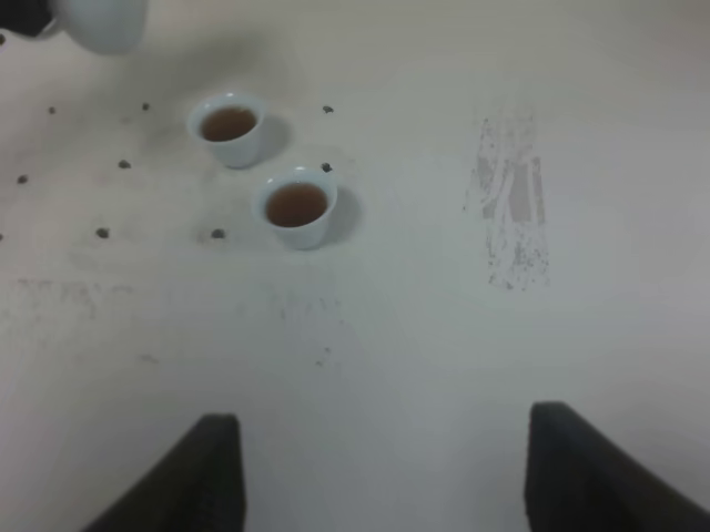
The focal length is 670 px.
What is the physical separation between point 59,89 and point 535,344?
0.47 m

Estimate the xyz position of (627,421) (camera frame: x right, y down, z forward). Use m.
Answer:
(0.042, 0.024, 0.106)

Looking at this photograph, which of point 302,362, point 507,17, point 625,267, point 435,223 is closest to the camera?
point 302,362

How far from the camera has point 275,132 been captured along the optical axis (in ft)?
1.82

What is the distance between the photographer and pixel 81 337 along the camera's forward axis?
1.461 feet

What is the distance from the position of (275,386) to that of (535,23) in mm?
419

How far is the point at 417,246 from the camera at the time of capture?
473mm

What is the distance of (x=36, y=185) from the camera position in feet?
1.76

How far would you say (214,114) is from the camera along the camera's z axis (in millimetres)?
516

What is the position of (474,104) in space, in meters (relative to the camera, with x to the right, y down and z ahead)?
(0.096, -0.135, 0.560)

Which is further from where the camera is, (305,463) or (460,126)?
(460,126)

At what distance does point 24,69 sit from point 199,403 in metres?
0.41

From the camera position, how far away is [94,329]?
1.471ft

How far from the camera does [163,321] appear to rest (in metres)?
0.45

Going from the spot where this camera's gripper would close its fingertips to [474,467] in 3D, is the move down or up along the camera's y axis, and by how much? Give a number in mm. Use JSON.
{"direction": "down", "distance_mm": 80}

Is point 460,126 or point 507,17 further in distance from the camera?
point 507,17

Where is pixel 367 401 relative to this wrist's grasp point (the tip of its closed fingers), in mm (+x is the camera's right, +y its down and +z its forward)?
(4, 50, 282)

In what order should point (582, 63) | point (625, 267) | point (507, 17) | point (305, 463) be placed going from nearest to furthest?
1. point (305, 463)
2. point (625, 267)
3. point (582, 63)
4. point (507, 17)

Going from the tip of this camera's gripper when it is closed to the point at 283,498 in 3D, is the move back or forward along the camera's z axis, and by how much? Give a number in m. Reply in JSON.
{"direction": "forward", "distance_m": 0.250}

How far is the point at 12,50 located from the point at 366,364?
48.9 centimetres

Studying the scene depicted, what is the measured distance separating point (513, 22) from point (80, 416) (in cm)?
49.1

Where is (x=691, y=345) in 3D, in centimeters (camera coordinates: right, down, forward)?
(20.2, 4.7, 41.2)

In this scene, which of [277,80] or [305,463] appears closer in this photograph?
[305,463]

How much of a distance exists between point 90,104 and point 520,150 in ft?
1.21

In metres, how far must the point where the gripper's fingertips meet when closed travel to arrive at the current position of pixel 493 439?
0.28

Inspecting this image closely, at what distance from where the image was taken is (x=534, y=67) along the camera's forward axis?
1.917 feet

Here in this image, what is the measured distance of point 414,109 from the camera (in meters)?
0.56
